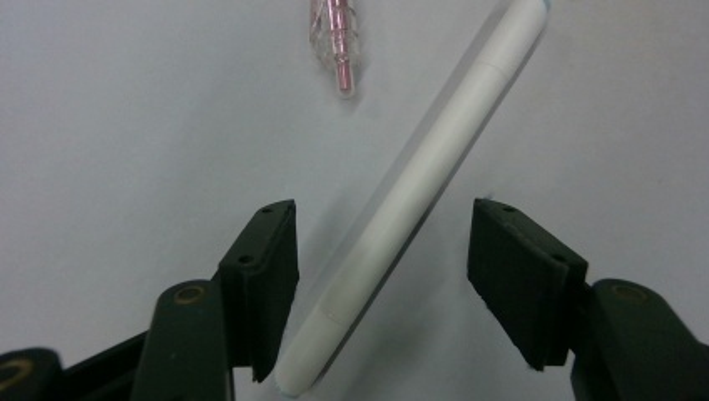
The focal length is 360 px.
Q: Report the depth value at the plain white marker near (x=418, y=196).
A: Approximately 0.113 m
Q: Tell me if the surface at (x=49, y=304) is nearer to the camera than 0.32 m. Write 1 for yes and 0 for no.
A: 1
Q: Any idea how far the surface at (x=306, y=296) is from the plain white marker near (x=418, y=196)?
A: Approximately 0.050 m
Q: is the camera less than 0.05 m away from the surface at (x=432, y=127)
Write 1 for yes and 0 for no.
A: 0
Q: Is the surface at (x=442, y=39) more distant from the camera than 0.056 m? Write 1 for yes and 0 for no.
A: 1
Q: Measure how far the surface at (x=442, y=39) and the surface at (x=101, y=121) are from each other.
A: Approximately 0.127 m
